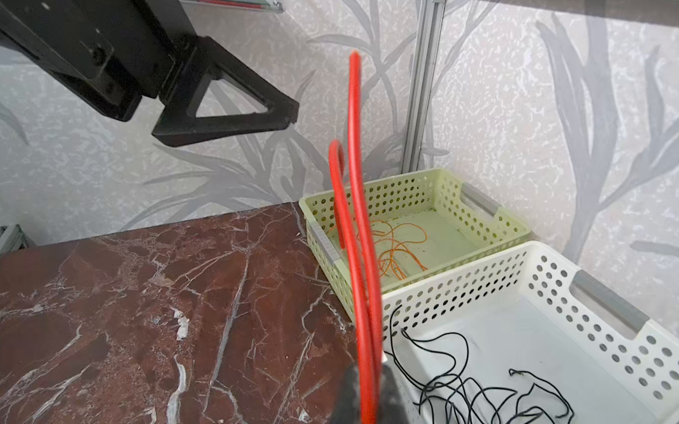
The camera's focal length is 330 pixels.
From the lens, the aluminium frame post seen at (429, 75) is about 66 cm away.
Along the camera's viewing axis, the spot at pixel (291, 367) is 39 cm out.
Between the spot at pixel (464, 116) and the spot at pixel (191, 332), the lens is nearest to the spot at pixel (191, 332).
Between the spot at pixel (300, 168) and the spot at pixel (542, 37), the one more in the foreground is the spot at pixel (542, 37).
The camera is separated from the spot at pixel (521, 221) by 48 cm.
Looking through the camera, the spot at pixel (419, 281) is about 39 cm away.
